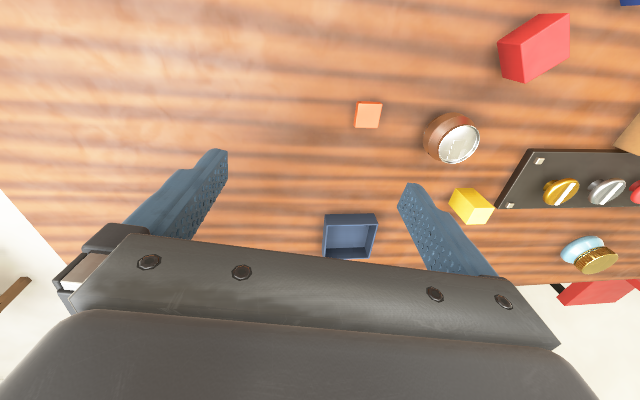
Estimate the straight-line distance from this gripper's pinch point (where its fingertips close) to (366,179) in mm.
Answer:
197

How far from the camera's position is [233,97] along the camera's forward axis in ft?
0.84

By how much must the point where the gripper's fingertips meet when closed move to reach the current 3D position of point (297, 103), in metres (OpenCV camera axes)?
(-0.024, -0.095, 0.115)

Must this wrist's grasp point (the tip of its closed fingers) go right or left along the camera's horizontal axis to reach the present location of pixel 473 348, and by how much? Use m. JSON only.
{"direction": "right", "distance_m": 0.035}

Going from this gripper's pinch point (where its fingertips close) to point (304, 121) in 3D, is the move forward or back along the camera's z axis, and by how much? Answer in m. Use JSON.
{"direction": "forward", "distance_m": 0.128}

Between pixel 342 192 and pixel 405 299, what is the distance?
288 millimetres

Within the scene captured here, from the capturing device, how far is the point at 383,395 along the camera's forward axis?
0.138 ft

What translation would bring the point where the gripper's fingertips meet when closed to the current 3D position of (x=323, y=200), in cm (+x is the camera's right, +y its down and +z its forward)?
(0.6, 1.3, 19.9)

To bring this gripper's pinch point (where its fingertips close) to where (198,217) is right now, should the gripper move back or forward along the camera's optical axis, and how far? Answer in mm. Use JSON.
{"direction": "back", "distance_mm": 43}

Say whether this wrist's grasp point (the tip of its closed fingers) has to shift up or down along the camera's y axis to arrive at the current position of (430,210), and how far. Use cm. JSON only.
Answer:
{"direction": "down", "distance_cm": 1.8}

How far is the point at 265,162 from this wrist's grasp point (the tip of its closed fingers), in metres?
0.17

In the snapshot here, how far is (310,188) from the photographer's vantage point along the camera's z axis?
1.104 feet

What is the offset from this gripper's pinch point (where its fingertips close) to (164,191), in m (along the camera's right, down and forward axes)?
(-0.062, 0.009, -0.055)

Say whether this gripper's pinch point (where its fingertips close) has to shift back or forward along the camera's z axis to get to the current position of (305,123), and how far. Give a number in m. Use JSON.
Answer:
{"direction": "forward", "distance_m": 0.129}

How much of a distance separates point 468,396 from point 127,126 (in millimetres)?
344

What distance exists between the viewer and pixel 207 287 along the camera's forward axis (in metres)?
0.05

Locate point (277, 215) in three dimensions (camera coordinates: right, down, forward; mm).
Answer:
(-63, 23, 359)

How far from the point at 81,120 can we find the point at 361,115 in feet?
0.99

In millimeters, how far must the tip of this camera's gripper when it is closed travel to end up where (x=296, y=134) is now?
154

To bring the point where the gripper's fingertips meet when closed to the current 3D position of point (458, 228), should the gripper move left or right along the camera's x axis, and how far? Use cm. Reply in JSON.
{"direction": "right", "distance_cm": 6.9}
